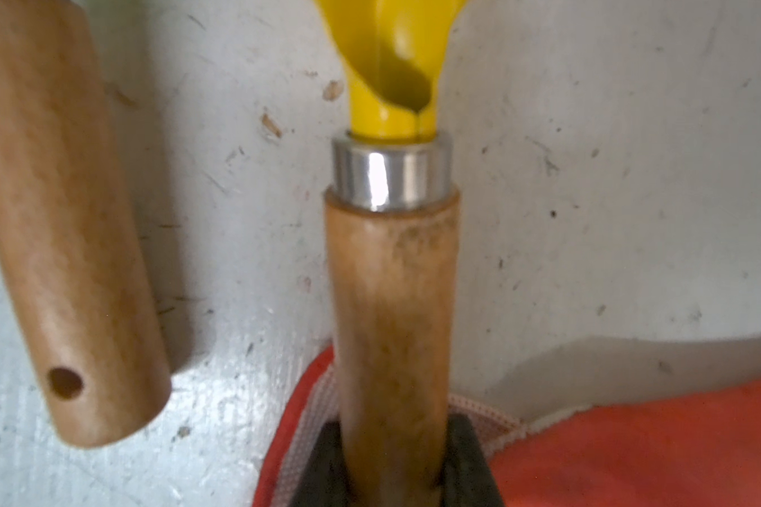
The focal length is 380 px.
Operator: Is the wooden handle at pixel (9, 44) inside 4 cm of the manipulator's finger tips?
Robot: nope
